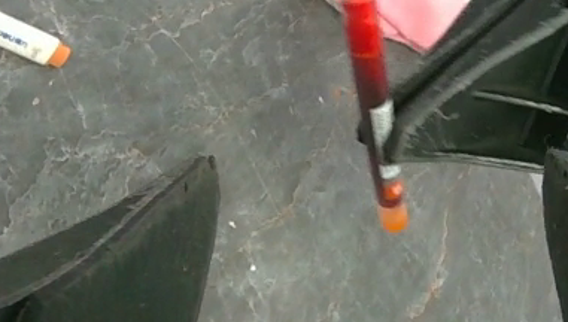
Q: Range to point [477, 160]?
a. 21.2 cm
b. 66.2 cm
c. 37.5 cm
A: a.
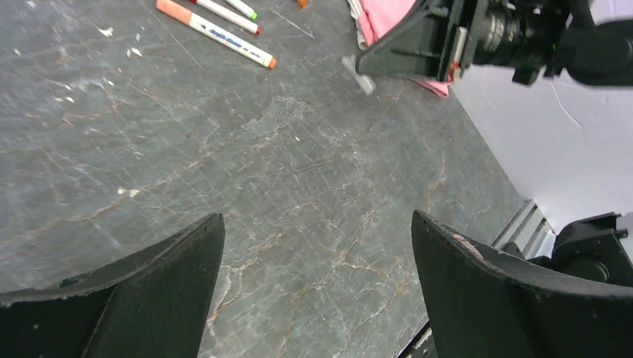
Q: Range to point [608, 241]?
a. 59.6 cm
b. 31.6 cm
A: b.
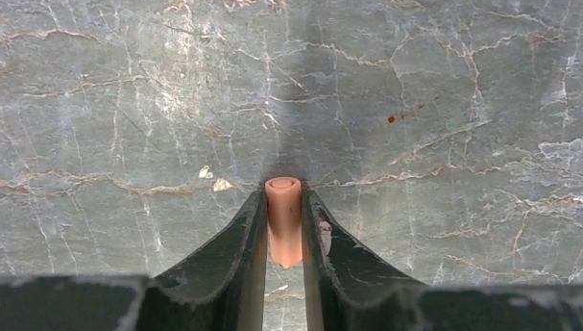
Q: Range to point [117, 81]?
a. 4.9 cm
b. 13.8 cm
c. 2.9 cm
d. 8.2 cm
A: b.
